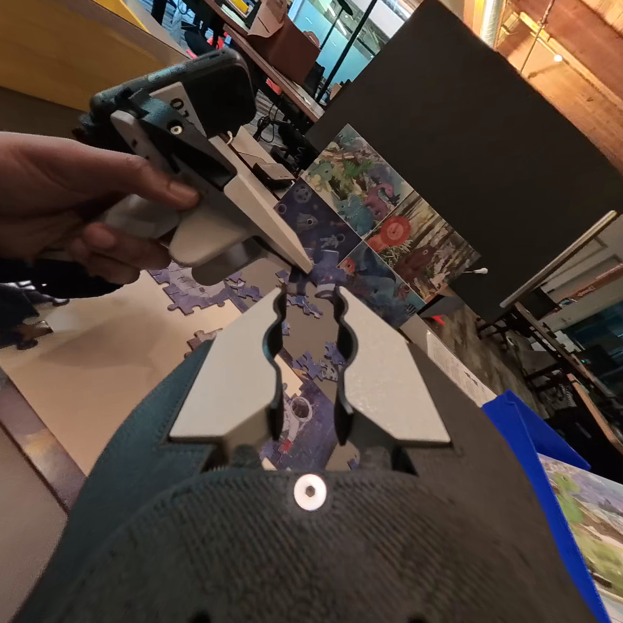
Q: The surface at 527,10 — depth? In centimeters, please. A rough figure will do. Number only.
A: 359
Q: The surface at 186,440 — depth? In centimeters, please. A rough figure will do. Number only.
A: 6
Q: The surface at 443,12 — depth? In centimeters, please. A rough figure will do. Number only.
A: 41
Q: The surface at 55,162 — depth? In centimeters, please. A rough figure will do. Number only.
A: 13
